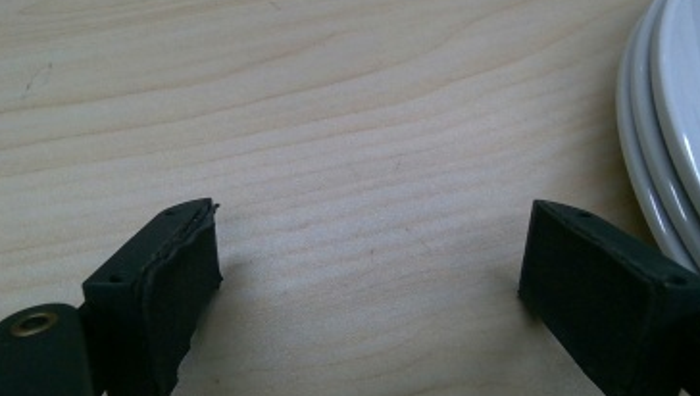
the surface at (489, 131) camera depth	128 millimeters.
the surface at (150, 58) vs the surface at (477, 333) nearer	The surface at (477, 333).
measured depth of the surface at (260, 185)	117 millimeters.
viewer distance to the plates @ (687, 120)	98 millimeters.
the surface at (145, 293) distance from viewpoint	63 millimeters.
